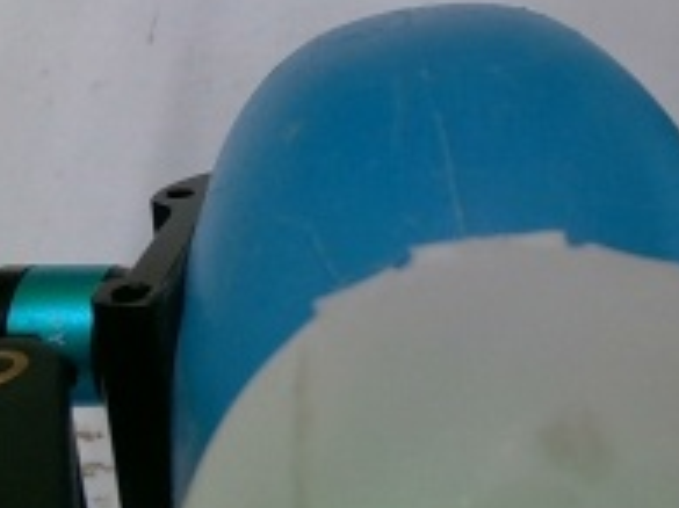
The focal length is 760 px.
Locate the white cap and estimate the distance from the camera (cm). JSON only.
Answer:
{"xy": [555, 457], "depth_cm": 5.9}

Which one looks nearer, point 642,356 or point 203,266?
point 642,356

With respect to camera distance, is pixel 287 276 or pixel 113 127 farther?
pixel 113 127

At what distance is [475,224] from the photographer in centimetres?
7.7

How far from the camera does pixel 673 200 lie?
85 millimetres

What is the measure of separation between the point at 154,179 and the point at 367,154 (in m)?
0.209

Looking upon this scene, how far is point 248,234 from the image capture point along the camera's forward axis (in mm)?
89

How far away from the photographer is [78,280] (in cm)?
10.3

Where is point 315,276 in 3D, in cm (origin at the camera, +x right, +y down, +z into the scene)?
(-0.2, 0.2, 7.9)

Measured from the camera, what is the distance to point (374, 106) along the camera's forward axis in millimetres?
94

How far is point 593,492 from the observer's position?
0.058 meters

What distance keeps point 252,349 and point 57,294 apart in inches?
1.42

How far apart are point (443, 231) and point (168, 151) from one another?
223 mm

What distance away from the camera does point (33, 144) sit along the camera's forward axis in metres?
0.292

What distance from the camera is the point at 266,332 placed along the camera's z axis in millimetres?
78

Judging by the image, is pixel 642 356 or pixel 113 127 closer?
pixel 642 356

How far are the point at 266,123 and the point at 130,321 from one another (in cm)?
3.1

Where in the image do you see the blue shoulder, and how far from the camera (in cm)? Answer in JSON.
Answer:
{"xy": [450, 161], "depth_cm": 8.4}

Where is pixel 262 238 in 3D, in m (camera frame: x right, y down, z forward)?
(-0.009, -0.002, 0.087)
